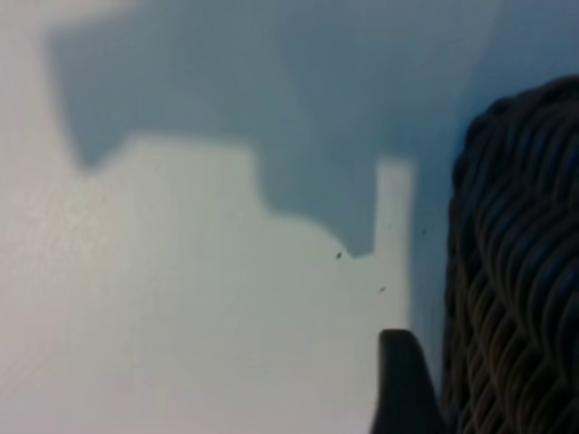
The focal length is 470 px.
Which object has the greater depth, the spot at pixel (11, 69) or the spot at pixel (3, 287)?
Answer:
the spot at pixel (3, 287)
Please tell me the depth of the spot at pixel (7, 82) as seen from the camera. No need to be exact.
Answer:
~11cm
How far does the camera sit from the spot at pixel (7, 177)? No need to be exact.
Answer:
~12cm
